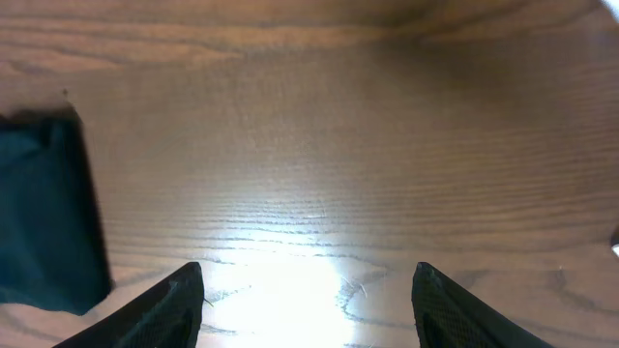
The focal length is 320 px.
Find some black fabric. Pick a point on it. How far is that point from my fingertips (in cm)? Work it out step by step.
Where the fingertips would meet: at (305, 287), depth ≈ 9.5 cm
Black fabric: at (54, 272), depth ≈ 26.9 cm
Ahead = object depth - fingertip depth = 26.9 - 9.5 = 17.4 cm
Right of the fingertips ≈ -21.8 cm
Down from the fingertips ≈ 5.2 cm
Straight-line distance = √(ahead² + right² + down²) = √(17.4² + (-21.8)² + 5.2²) = 28.4 cm
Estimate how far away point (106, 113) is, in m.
0.268
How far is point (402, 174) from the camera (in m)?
0.247
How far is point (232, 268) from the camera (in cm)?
27.2
